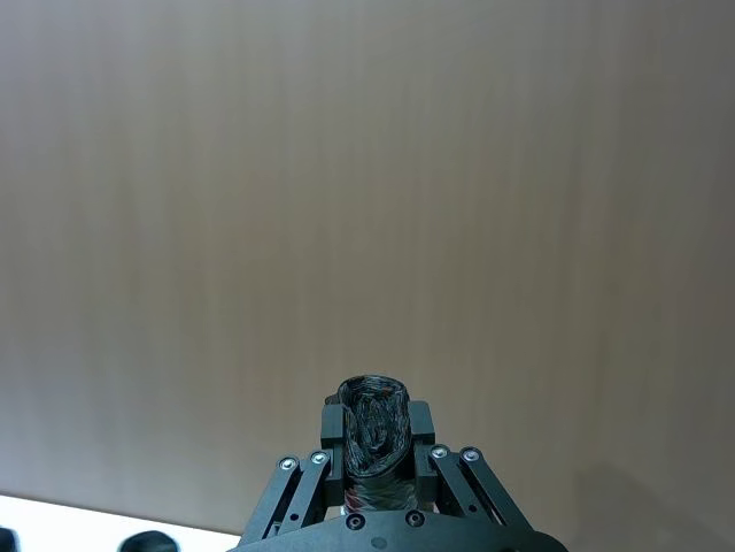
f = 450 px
Along the camera's viewing axis, the spot at pixel (139,87) is 0.419 meters out.
The estimated depth of the spot at pixel (126,524) from the camera is 0.544 meters.
The z-distance from the camera to the spot at pixel (517,170) is 0.375 meters.
The distance between the lens and the spot at pixel (38,128) is 0.449 meters.
The direct distance between the spot at pixel (517,170) and the spot at pixel (126,524) works out to 0.595 meters.
The spot at pixel (423,64) lies at roughly 0.367 meters from the camera.
The spot at pixel (449,329) lies at roughly 0.421 meters from the camera.
The spot at pixel (490,535) is at a depth of 0.104 meters.
